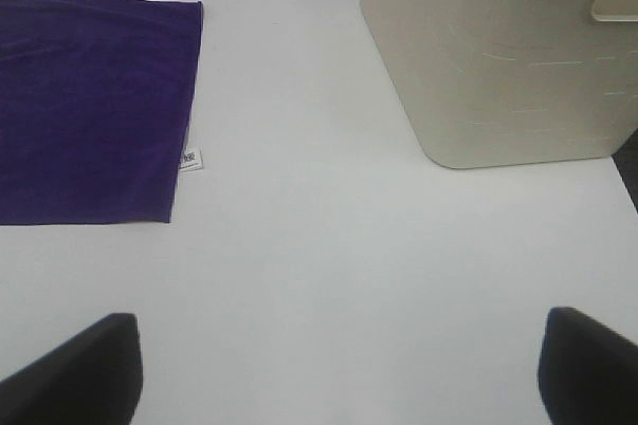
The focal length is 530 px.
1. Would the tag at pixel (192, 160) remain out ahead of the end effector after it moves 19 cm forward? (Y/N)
Y
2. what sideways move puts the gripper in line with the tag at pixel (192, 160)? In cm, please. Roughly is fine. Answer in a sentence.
The lateral offset of the tag at pixel (192, 160) from the gripper fingertips is 12 cm left.
